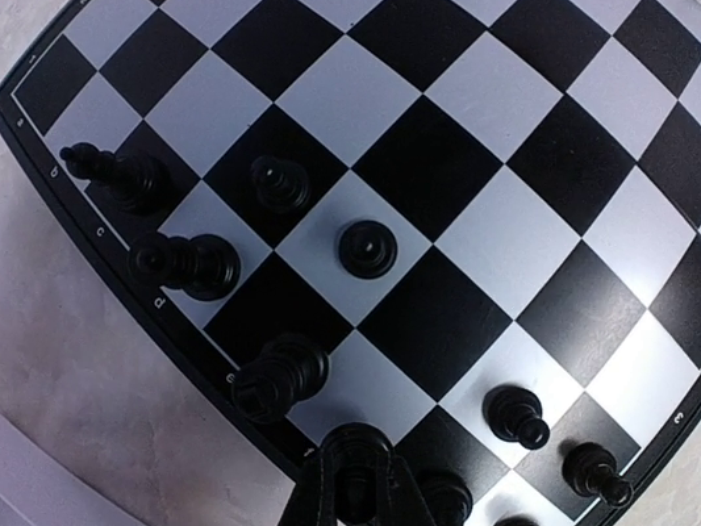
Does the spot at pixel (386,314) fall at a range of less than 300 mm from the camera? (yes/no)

yes

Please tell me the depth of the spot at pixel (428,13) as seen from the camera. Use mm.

I'd say 131 mm.

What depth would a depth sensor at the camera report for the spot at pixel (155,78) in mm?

It's roughly 137 mm from the lens.

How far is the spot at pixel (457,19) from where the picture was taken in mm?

Around 131 mm.

